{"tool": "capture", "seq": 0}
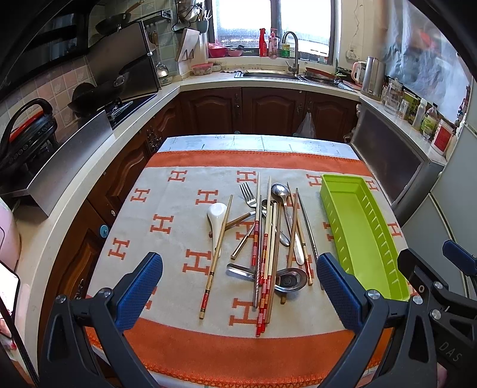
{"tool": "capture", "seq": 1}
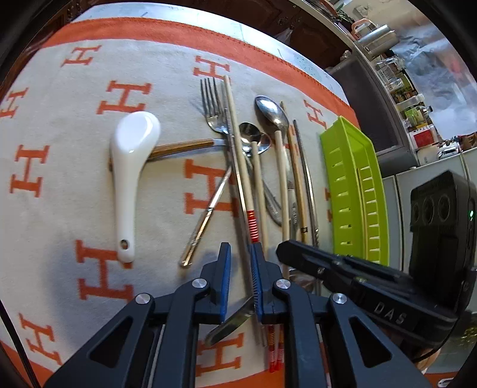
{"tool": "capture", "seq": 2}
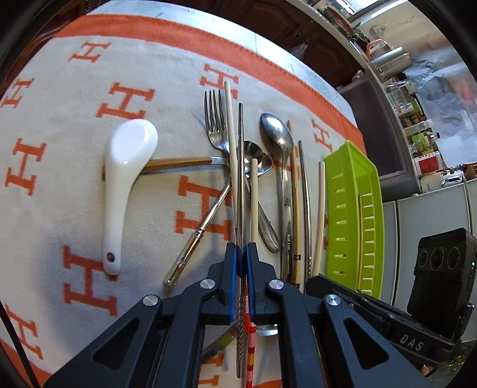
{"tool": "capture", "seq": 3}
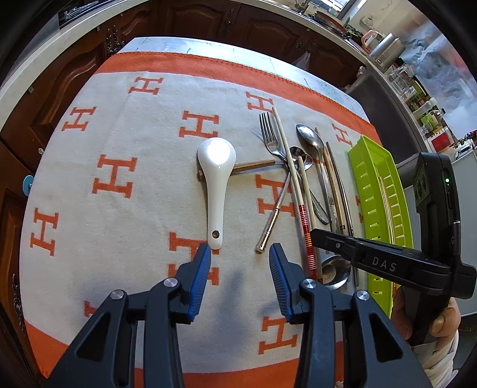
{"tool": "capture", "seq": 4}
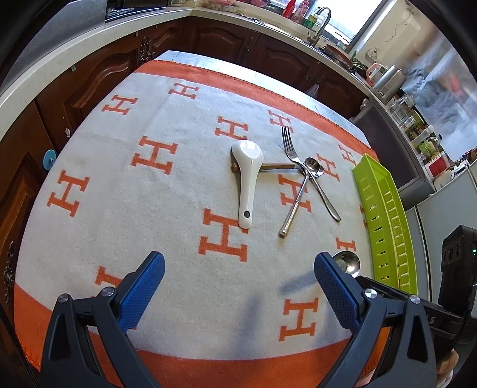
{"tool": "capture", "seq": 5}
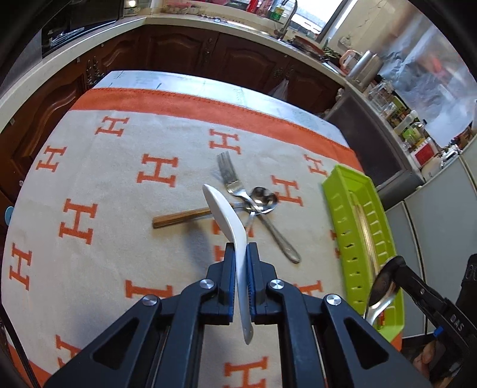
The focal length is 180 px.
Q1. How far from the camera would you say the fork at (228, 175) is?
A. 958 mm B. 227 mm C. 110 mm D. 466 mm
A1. B

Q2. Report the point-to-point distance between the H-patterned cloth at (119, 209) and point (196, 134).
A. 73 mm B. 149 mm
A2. B

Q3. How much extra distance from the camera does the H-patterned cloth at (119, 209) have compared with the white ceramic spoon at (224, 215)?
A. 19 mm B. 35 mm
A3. B

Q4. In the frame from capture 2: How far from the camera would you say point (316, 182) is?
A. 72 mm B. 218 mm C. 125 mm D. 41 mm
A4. B

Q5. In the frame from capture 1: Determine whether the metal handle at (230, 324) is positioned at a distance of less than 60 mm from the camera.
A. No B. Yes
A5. A

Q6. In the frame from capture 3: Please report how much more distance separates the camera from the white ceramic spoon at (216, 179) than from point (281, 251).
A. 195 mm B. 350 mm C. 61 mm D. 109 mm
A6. C

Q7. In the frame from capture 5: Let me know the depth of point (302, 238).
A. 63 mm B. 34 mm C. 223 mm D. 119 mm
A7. C

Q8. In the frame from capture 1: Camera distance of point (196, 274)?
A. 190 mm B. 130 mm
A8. B

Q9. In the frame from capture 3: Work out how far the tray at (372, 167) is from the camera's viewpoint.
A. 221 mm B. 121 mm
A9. A

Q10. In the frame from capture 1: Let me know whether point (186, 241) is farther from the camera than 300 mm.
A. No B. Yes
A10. A

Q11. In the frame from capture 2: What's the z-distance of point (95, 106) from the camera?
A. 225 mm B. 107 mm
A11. B

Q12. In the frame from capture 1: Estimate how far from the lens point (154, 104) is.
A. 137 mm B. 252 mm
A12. A

